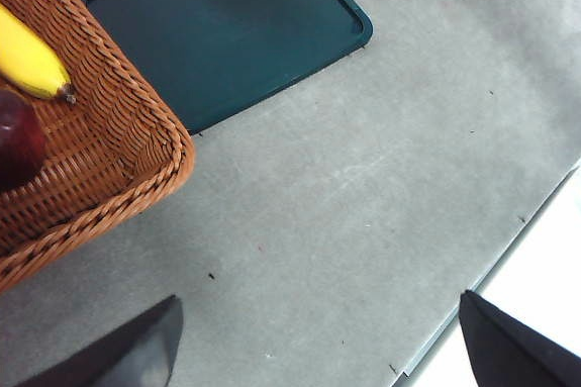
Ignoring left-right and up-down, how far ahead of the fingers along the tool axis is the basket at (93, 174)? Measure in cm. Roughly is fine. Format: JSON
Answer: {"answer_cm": 21}
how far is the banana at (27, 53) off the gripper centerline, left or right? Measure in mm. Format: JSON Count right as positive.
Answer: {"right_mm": -200}
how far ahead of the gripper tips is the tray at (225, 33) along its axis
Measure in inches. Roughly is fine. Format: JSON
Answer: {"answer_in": 14}
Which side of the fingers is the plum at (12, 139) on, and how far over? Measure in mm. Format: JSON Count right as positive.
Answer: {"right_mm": -184}
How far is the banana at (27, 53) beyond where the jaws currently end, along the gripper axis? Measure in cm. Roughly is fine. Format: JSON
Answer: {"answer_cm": 22}
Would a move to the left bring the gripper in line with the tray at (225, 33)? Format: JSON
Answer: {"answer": true}
